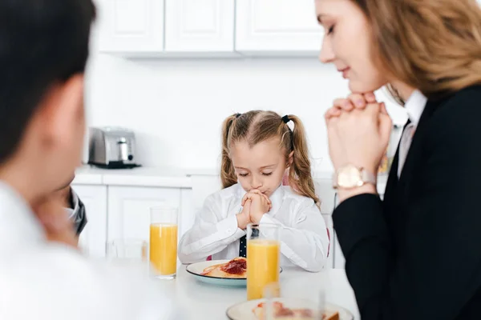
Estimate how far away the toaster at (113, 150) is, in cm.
326.2
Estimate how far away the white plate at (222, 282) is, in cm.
128.9
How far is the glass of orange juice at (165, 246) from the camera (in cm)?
141.9
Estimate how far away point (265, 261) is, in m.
1.253
